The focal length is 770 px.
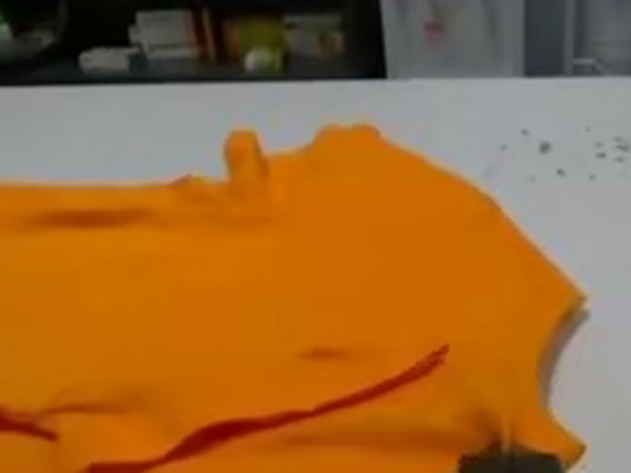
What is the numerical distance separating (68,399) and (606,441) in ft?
0.763

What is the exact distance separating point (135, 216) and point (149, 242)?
0.032 meters

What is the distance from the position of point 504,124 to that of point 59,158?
0.337 metres

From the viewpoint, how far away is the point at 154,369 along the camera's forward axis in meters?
0.370

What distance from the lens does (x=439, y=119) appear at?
1.983 feet

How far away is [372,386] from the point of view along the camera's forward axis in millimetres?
328

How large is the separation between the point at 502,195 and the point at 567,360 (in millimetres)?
168

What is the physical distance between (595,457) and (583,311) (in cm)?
10.0

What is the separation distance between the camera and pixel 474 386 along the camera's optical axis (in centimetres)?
32.3

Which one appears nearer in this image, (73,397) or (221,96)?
(73,397)

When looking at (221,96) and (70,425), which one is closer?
(70,425)

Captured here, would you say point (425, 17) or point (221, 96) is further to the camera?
point (425, 17)

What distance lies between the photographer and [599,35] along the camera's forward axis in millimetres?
1866

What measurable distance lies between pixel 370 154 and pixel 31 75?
1684 mm

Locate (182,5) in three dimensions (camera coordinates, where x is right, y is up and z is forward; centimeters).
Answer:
(-32.4, 58.2, 208.9)

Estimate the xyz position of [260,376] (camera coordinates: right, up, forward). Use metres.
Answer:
(-0.023, -0.063, 0.351)

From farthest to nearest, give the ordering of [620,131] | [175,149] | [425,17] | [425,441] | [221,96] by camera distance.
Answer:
[425,17], [221,96], [175,149], [620,131], [425,441]

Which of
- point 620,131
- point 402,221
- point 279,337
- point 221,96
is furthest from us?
point 221,96

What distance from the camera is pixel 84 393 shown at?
35.8 centimetres

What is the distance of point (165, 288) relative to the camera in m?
0.437

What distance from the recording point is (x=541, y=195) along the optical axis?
0.480 metres

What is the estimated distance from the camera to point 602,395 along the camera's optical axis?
1.045ft

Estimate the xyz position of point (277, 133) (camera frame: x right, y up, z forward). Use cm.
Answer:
(-2.6, 7.9, 61.6)
